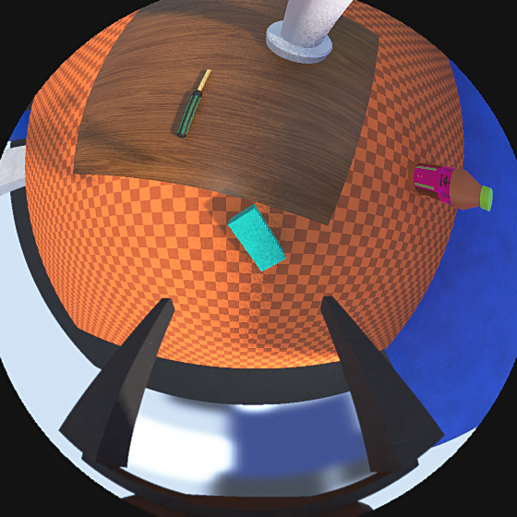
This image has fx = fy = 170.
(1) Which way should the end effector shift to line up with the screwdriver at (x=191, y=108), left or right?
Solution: I'm going with left.
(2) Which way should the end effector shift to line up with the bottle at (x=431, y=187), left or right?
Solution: I'm going with right.
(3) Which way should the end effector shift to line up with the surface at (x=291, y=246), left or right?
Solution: I'm going with right.
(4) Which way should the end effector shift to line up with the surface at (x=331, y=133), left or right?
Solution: I'm going with right.
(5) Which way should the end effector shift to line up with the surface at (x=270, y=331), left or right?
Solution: I'm going with right.
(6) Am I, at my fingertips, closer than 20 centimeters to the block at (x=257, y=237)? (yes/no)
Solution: yes
